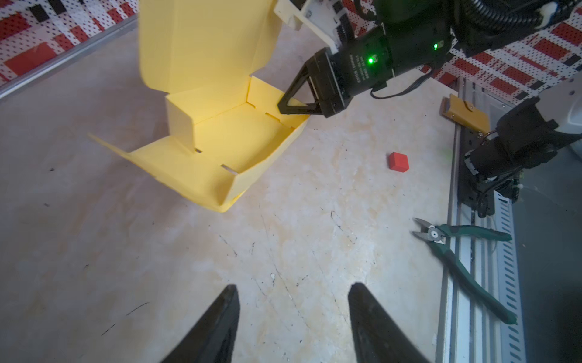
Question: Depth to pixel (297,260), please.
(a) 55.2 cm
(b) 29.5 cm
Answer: b

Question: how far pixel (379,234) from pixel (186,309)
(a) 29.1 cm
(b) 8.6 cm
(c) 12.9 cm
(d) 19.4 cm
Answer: a

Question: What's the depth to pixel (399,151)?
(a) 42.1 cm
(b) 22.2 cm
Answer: a

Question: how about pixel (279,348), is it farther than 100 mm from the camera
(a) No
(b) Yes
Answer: b

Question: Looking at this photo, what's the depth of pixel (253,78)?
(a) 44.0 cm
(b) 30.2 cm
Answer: b

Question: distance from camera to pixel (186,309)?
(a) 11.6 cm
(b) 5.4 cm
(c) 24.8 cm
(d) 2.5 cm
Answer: c

